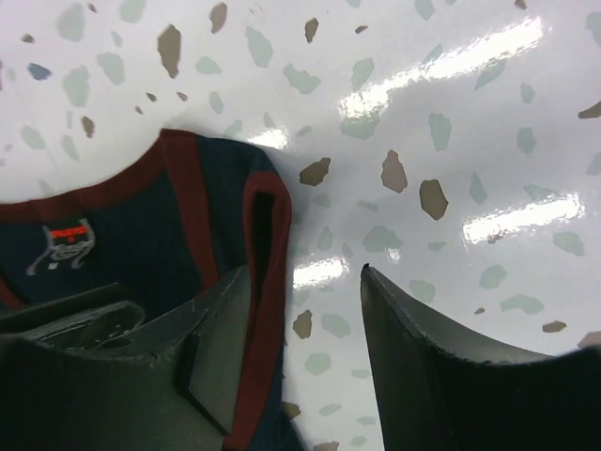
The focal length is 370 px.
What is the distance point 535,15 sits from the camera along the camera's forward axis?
14.8cm

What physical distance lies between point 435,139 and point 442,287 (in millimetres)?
76

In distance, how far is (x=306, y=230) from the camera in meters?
0.205

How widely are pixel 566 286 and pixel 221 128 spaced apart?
7.58 inches

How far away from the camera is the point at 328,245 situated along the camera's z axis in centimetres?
20.4

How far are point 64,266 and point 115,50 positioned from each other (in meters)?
0.149

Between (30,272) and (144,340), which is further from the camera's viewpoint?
(30,272)

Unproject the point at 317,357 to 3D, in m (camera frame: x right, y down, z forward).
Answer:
(0.006, 0.078, 0.229)

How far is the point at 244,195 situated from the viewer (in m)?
0.195

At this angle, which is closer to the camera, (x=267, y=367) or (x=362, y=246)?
(x=362, y=246)

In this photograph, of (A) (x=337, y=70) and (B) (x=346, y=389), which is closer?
(A) (x=337, y=70)

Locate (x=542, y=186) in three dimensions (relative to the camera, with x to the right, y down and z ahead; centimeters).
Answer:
(10.7, -2.0, 16.7)

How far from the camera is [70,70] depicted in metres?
0.213

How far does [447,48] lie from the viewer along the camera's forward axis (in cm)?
16.0

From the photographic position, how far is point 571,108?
0.155 meters

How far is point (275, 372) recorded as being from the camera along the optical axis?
0.766ft

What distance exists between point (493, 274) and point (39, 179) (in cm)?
28.5

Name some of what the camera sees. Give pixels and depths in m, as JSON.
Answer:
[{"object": "red-edged strap", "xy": [268, 216], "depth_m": 0.199}]
